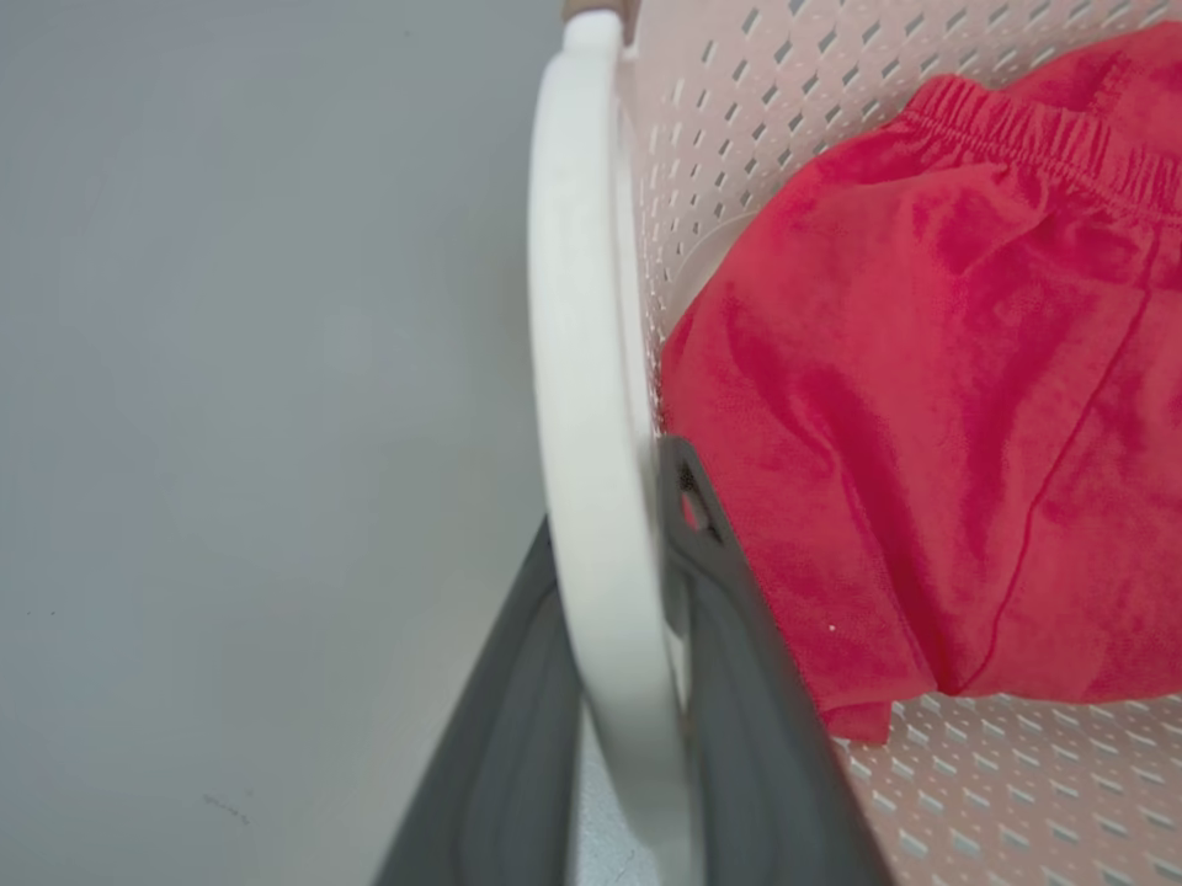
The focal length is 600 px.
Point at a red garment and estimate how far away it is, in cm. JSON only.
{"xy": [1036, 407], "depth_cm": 17.7}
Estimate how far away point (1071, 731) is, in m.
0.18
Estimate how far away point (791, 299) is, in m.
0.18
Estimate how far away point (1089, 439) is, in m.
0.18
